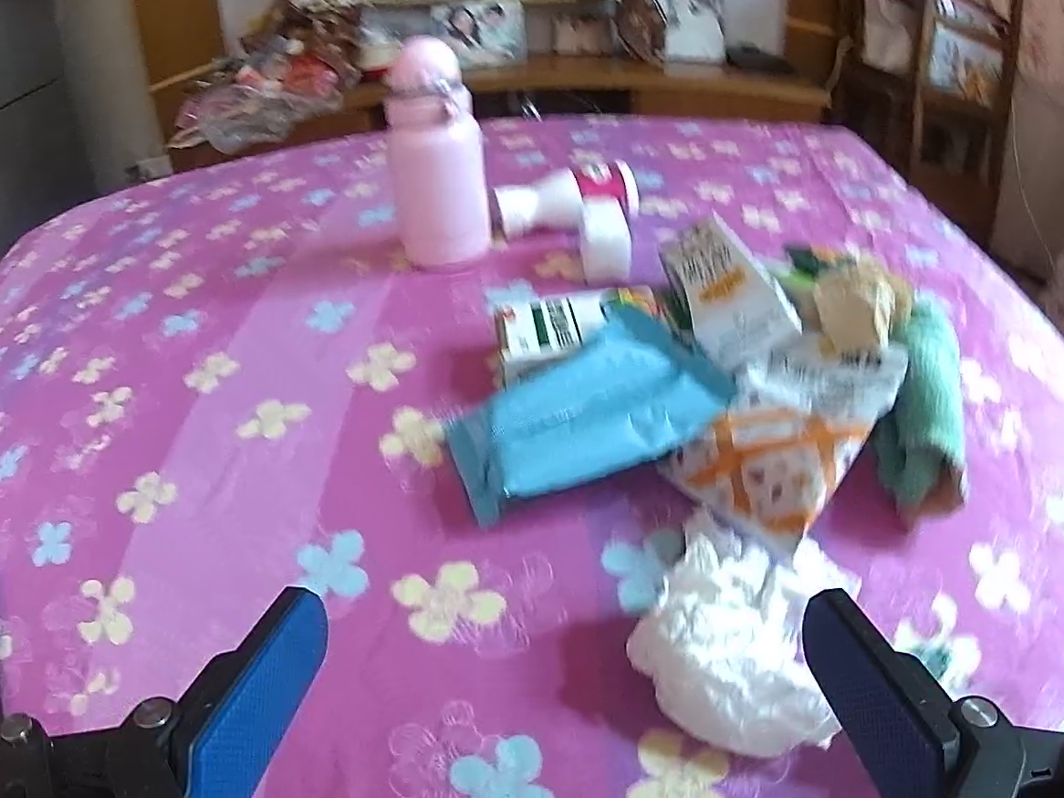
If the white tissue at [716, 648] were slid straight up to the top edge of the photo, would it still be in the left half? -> no
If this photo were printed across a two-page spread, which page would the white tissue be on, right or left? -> right
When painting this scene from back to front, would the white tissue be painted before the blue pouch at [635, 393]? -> no
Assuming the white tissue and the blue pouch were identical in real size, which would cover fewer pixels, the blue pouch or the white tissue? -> the blue pouch
